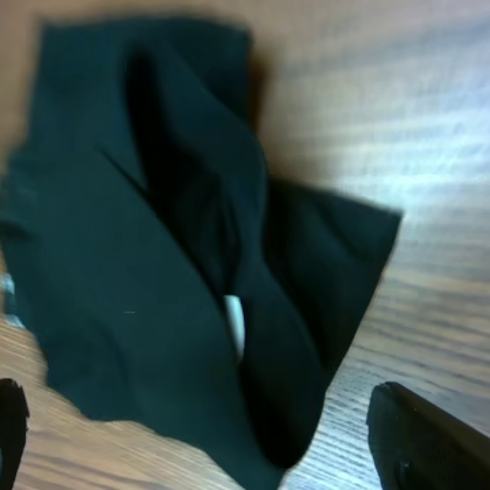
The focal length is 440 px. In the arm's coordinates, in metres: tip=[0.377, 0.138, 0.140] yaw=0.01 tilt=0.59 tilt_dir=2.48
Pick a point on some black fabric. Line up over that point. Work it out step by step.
Black fabric: pixel (195, 233)
Spot straight below the gripper: (327, 297)
Offset right in the image ≈ -0.055 m
Offset up in the image ≈ 0.032 m
Image right, in the arm's axes = (cos(yaw), sin(yaw)) = (cos(0.01), sin(0.01)) = (1.000, 0.010)
Image up, in the arm's axes = (-sin(yaw), cos(yaw)) = (-0.010, 1.000)
Move = offset right × image right + offset up × image up = -0.055 × (1.000, 0.010) + 0.032 × (-0.010, 1.000) = (-0.055, 0.031) m
Goal = tip + move = (0.377, 0.138) + (-0.055, 0.031) = (0.322, 0.169) m
Distance to move = √((-0.055)² + 0.031²) = 0.063 m
Already lined up (within 0.02 m)? 0.063 ≥ 0.02, so no
